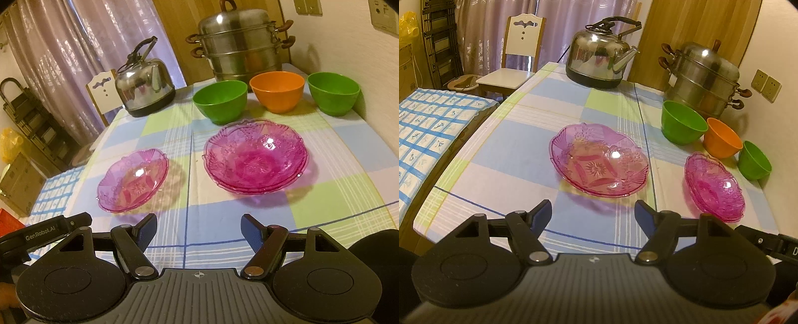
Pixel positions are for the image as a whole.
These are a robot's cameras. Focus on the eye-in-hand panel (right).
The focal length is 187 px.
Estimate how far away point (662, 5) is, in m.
0.519
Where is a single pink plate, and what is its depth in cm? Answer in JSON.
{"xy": [598, 164], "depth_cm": 35.8}
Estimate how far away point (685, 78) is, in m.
0.532
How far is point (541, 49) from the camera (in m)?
1.419
